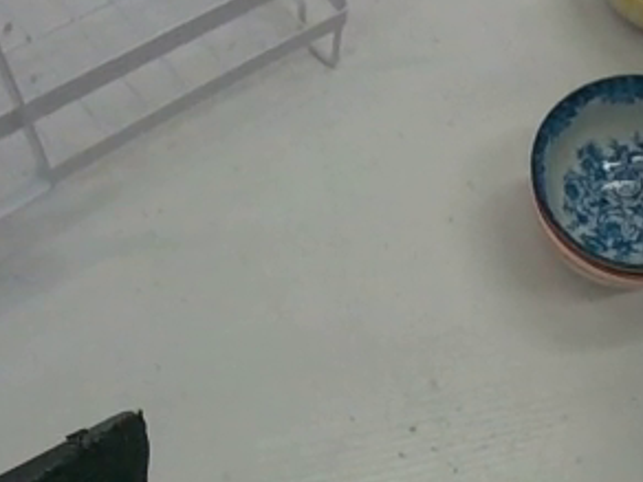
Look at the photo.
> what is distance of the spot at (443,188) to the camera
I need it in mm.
528 mm
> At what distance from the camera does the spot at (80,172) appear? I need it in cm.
52.6 cm
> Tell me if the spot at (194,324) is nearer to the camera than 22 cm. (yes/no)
no
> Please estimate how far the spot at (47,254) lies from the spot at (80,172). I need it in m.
0.055 m
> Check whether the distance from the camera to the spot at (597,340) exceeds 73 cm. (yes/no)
no
